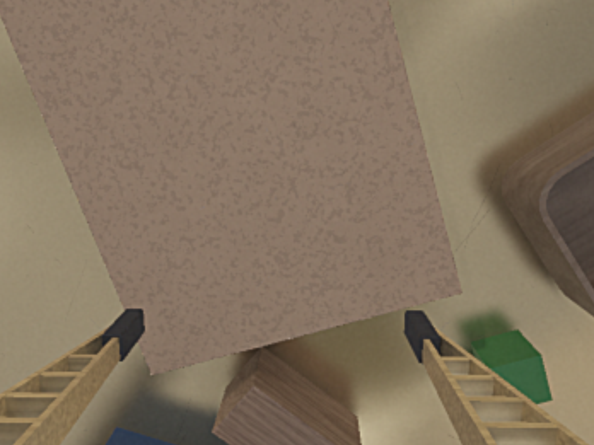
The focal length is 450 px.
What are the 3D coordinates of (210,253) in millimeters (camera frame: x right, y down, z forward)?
(-48, 17, 252)

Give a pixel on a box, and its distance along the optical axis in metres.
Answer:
(236, 118), 0.233 metres

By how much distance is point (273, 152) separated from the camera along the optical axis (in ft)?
0.776

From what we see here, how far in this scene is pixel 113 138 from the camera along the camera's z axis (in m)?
0.238

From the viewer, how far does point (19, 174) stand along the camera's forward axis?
28.7 centimetres

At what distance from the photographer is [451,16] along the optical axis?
0.255 metres

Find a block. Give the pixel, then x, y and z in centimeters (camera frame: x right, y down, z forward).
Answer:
[291,428], at (-0.4, 12.3, 27.1)

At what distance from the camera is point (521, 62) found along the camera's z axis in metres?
0.260

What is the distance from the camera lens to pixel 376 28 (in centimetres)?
21.9

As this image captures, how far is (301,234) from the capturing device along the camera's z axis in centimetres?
24.7

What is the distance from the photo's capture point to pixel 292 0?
218mm

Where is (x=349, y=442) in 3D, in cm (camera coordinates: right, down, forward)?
(3.3, 13.8, 28.7)
